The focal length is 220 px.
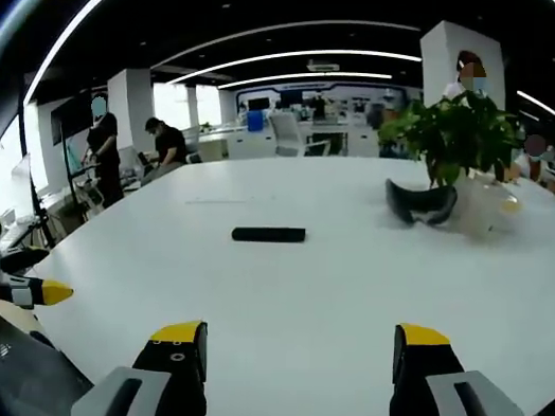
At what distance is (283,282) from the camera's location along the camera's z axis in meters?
0.330

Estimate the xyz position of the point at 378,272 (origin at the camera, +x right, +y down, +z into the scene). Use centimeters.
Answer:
(16.0, 10.3, 31.9)

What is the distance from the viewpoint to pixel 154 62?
128.63 inches

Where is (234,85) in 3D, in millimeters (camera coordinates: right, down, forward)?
(-1177, -3200, 5131)

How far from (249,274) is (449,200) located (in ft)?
1.457

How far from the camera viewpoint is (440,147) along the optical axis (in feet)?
1.287

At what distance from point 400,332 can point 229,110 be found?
5.897 meters

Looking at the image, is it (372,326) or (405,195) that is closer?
(372,326)

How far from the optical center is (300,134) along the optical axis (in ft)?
6.596

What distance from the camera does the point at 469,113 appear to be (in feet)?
1.042

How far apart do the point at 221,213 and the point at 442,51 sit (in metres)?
3.128

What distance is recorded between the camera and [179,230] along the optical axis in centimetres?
52.0

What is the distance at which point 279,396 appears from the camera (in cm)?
16.6

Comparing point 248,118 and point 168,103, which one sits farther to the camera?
point 168,103

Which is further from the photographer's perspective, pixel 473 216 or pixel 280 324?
pixel 473 216

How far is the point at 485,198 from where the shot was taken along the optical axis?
1.026 ft

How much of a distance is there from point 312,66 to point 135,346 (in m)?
5.725

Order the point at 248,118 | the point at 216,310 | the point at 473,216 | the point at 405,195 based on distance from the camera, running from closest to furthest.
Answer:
the point at 216,310 < the point at 473,216 < the point at 405,195 < the point at 248,118

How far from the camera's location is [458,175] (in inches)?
14.31

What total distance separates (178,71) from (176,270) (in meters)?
5.046

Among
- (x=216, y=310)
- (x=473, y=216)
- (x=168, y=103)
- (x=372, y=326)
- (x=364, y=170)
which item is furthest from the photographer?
(x=168, y=103)

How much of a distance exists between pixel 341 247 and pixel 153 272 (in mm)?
364

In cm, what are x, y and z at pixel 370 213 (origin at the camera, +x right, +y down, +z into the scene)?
(22.0, 1.2, 50.0)
